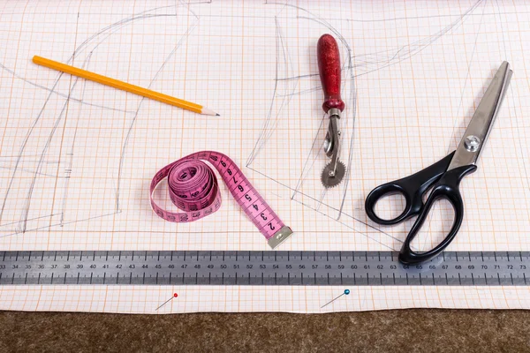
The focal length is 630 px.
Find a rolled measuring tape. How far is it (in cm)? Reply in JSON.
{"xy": [208, 195], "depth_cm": 51.5}
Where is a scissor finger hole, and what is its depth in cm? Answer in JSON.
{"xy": [435, 227], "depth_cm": 52.2}
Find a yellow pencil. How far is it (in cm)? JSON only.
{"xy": [123, 86], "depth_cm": 56.8}
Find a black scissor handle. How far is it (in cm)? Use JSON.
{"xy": [435, 195], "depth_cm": 50.7}
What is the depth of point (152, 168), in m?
0.55
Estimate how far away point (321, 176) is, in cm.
53.8
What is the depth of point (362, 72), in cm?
57.7
